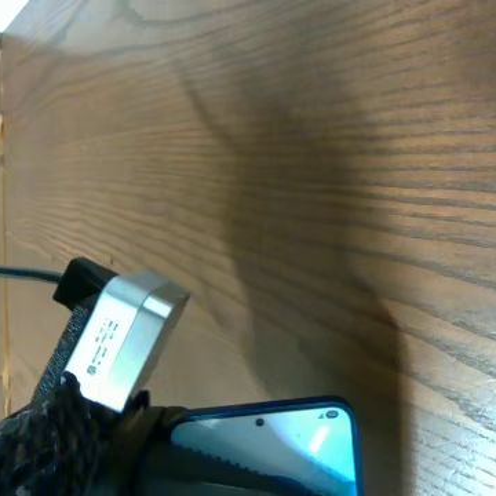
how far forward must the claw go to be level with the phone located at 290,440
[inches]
approx. 2.2 inches
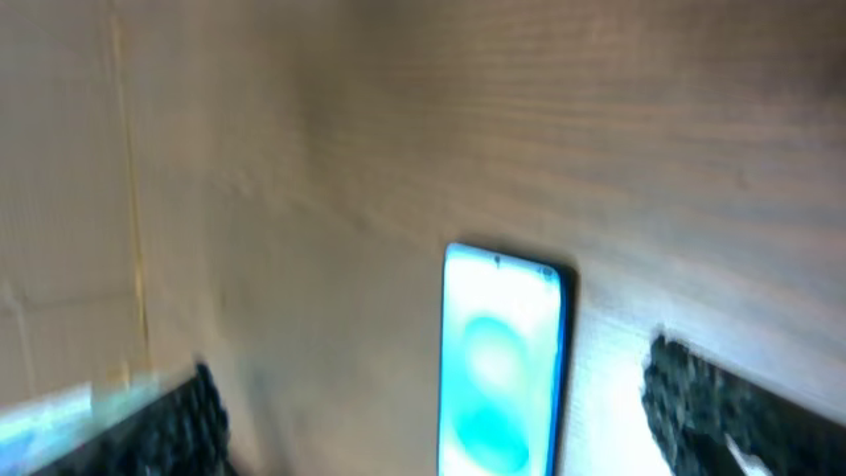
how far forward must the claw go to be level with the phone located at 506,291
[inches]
approx. 4.5 inches
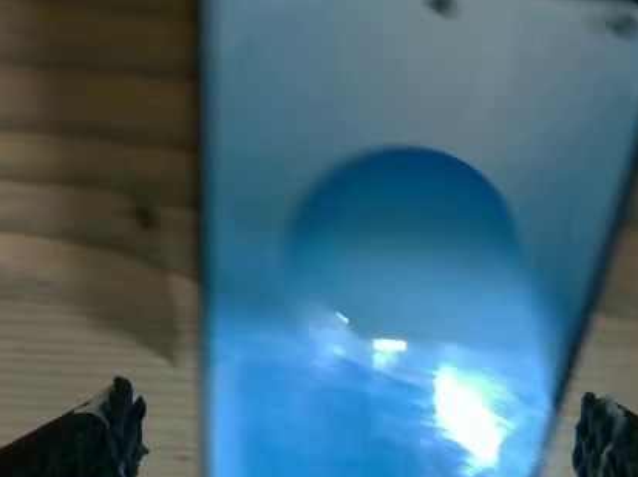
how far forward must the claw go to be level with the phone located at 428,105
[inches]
approx. 0.9 inches
